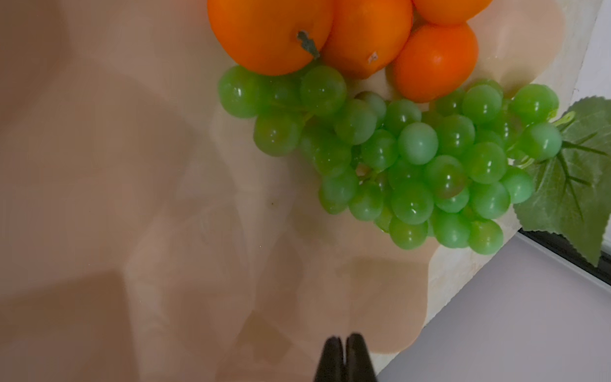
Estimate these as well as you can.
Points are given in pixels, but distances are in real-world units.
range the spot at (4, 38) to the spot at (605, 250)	71 cm
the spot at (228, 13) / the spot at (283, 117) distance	4 cm
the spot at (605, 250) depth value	50 cm
